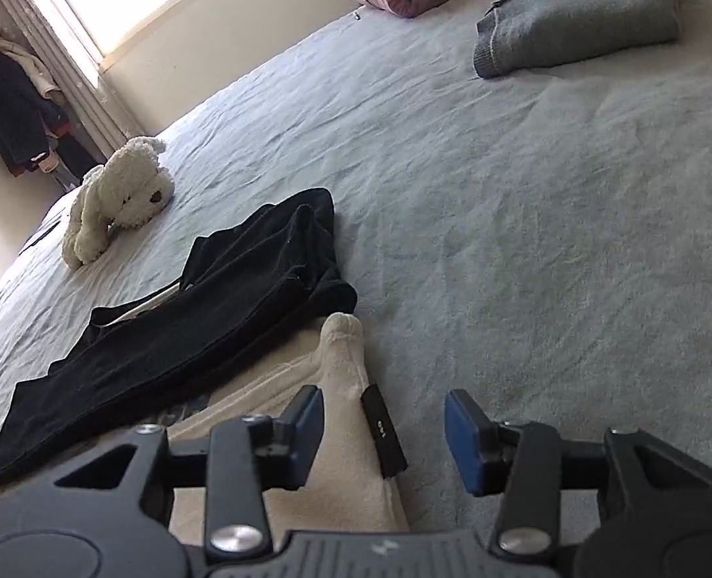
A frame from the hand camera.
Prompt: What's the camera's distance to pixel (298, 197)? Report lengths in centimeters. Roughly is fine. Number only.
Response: 36

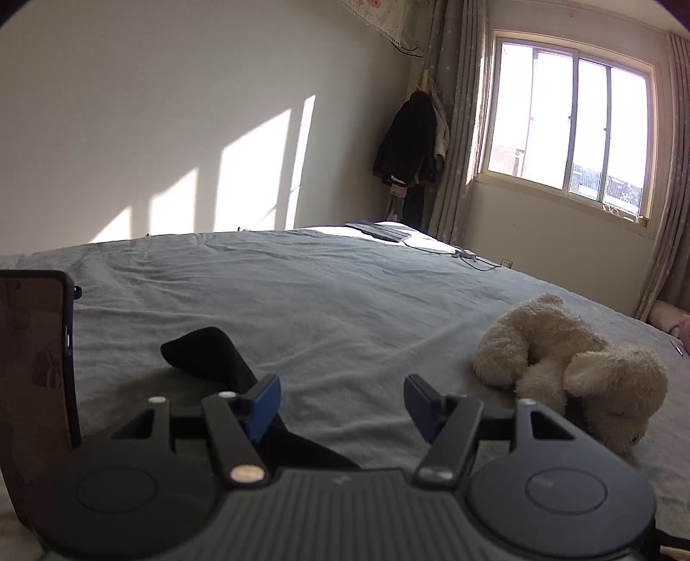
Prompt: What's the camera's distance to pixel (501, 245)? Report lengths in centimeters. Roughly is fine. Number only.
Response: 208

